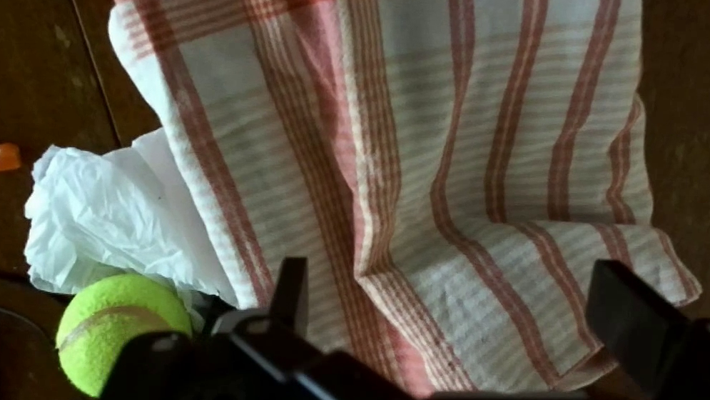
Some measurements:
(1) Which lies at the greater depth: the point at 52,7 or the point at 125,353?
Solution: The point at 52,7
(2) Tell me the distance from the camera to the point at 702,181.
Solution: Approx. 28.6 centimetres
(3) what's the real distance the point at 125,353 to the point at 26,298
Solution: Approx. 24.3 centimetres
(4) Check which of the point at 26,298 and the point at 630,23 is farther from the camera.
Solution: The point at 26,298
(5) What distance separates the point at 52,7 from the point at 702,181?
Solution: Approx. 33.8 centimetres
(6) I'd like the distance from the camera to the point at 457,218.
Solution: Approx. 25.4 centimetres
(7) Depth reading at the point at 517,181?
Solution: Approx. 25.1 centimetres
